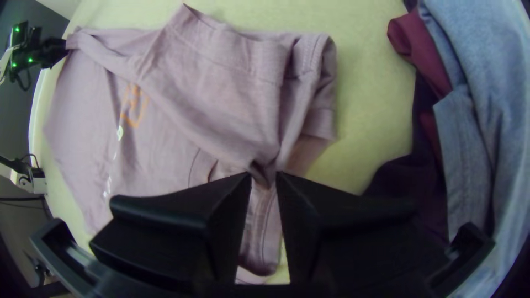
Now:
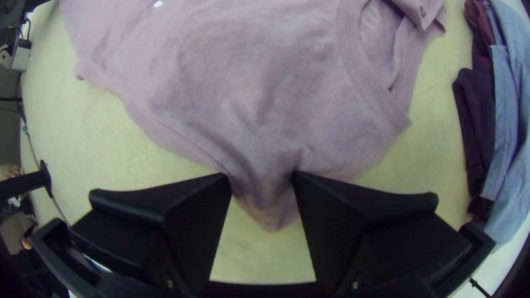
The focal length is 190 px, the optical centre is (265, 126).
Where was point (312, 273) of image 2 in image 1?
out of view
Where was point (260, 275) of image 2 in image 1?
out of view
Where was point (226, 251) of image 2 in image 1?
out of view
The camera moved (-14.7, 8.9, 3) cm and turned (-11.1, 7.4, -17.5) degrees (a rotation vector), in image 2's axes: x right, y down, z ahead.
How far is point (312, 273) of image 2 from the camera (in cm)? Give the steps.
Same point in image 1: out of view, so can't triangulate
Depth ≈ 12.5 cm
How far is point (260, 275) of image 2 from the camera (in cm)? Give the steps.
Same point in image 1: out of view, so can't triangulate
Depth ≈ 12.6 cm
